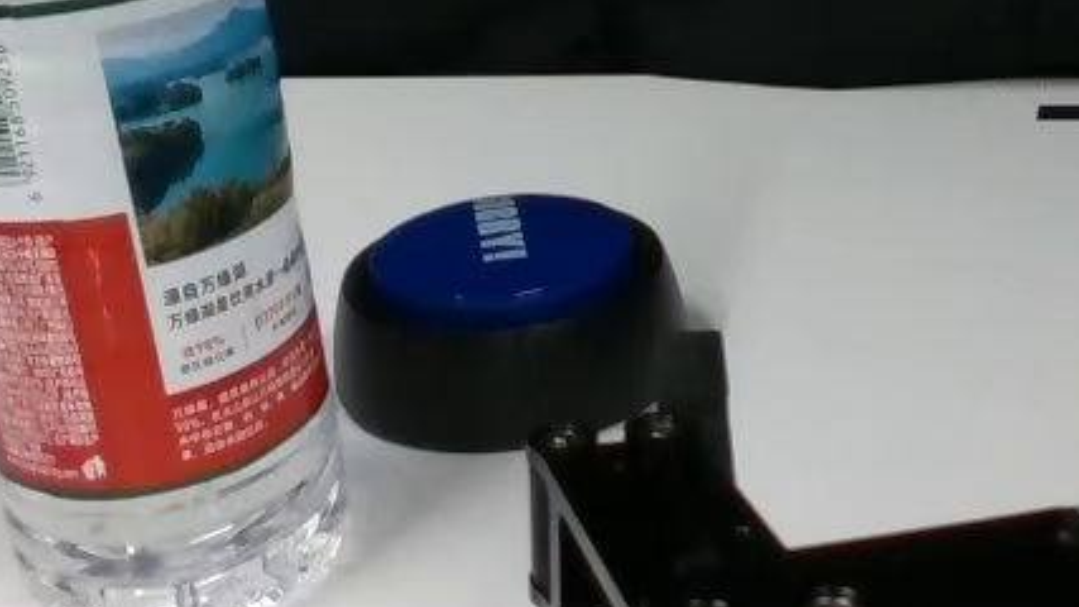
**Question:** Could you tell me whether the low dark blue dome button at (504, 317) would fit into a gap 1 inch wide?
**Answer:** No

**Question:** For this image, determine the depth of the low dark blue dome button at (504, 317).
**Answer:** 34.1 centimeters

